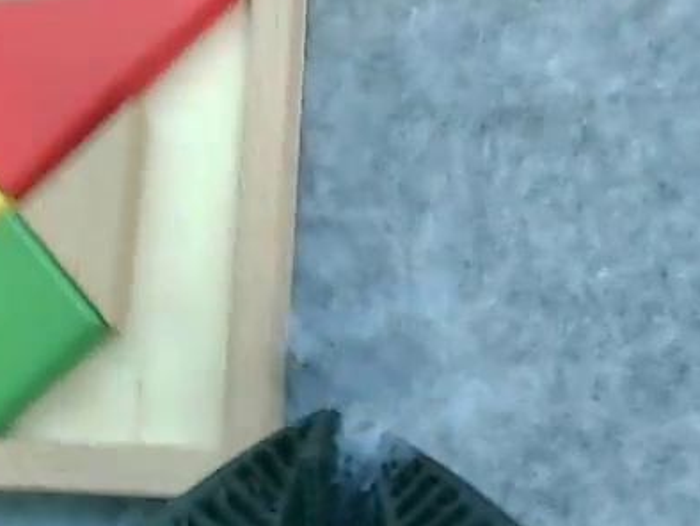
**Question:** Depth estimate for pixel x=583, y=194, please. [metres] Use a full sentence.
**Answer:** From the viewpoint of this photo, pixel x=583, y=194 is 0.156 metres away.

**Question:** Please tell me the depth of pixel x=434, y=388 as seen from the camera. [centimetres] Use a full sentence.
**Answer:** Along the camera's viewing axis, pixel x=434, y=388 is 15.5 centimetres out.

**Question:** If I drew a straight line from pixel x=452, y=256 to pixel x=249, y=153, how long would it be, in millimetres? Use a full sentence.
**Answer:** The distance separating pixel x=452, y=256 and pixel x=249, y=153 is roughly 48 millimetres.

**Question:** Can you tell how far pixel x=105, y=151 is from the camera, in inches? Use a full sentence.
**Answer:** Relative to the camera, pixel x=105, y=151 sits at a depth of 7.0 inches.

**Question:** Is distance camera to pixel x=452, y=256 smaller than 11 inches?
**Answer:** yes

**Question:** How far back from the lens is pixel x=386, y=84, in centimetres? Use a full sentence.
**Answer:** The camera sees pixel x=386, y=84 at a depth of 17.3 centimetres.

